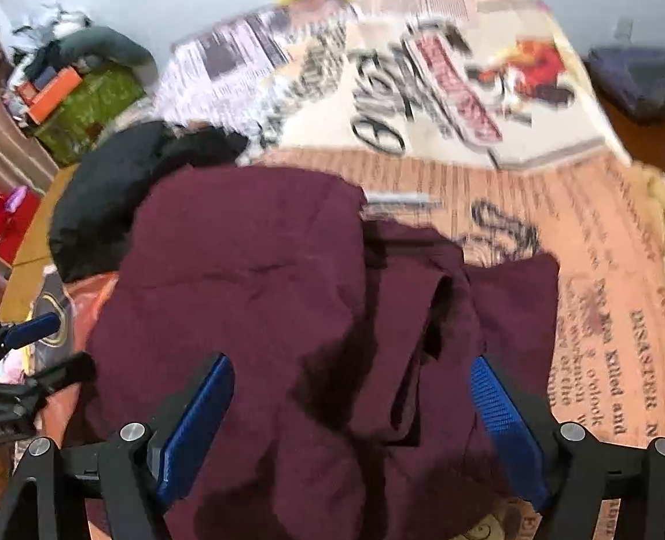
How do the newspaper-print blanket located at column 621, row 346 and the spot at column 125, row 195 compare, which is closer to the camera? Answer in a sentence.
The newspaper-print blanket located at column 621, row 346 and the spot at column 125, row 195 differ in depth, and the closer of them is the newspaper-print blanket located at column 621, row 346.
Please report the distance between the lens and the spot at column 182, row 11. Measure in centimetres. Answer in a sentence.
Looking through the camera, the spot at column 182, row 11 is about 115.7 cm away.
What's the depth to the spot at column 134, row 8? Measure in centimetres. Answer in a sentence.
The z-distance from the camera to the spot at column 134, row 8 is 111.9 cm.
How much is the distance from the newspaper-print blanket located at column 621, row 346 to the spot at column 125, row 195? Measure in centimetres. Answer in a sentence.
The estimated distance from the spot at column 125, row 195 to the newspaper-print blanket located at column 621, row 346 is 44.8 cm.
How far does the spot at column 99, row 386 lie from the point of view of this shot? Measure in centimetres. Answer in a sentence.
The spot at column 99, row 386 sits 19.6 cm from the camera.
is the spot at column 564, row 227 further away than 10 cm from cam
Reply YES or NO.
YES
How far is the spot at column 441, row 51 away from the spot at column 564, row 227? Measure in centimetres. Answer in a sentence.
As the crow flies, the spot at column 441, row 51 to the spot at column 564, row 227 is 37.0 cm.
